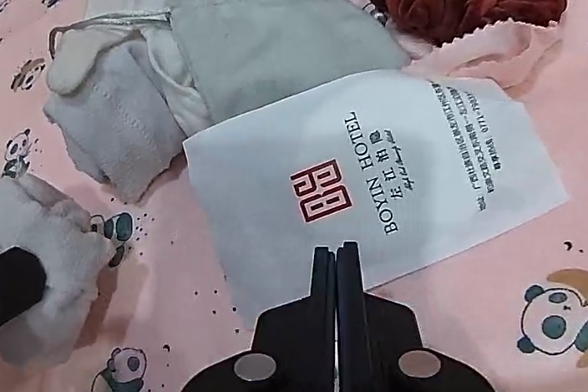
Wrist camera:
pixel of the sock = (34, 240)
